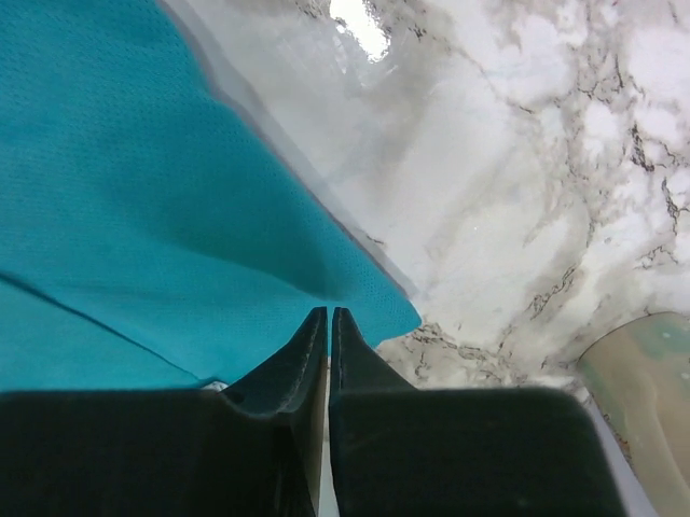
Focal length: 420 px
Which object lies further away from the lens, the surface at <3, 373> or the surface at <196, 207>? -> I think the surface at <3, 373>.
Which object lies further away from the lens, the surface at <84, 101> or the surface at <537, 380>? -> I think the surface at <537, 380>.
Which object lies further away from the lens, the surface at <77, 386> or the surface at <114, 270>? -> I think the surface at <77, 386>.
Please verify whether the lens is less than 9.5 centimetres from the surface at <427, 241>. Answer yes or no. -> no
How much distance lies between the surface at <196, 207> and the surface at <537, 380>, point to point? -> It comes to 26.5 centimetres.
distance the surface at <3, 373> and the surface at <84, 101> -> They're about 11.9 centimetres apart.
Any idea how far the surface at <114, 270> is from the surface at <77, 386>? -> That's roughly 7.2 centimetres.
